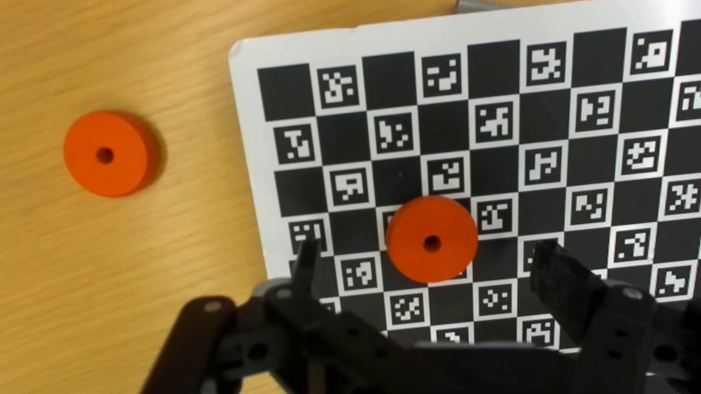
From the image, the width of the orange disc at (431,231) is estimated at 3.7 cm.
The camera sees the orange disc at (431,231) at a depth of 16.2 cm.
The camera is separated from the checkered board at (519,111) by 15.9 cm.
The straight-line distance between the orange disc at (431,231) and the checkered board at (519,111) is 5.9 cm.
